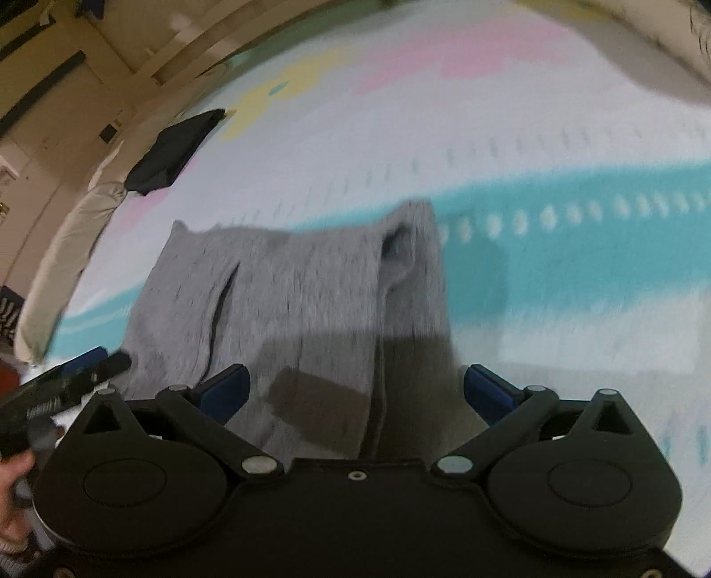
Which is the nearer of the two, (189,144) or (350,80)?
(350,80)

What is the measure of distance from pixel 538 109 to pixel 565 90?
46mm

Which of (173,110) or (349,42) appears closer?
(349,42)

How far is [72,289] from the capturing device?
586mm

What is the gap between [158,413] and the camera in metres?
0.078

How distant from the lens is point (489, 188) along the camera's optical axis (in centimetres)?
18.7

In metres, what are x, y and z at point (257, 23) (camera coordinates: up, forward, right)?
(0.955, 0.828, -0.346)

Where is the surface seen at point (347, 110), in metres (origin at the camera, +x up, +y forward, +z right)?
(0.208, 0.329, -0.011)

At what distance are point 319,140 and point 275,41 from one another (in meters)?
0.856

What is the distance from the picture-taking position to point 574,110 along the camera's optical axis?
186 millimetres

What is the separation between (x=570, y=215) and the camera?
15.4 centimetres

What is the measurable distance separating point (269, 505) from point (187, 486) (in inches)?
0.62

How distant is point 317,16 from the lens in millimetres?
779

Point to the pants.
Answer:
(285,303)

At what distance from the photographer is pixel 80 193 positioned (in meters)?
0.799

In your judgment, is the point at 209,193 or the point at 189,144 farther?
the point at 189,144

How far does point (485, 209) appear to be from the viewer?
18.2cm

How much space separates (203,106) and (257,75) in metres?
0.215
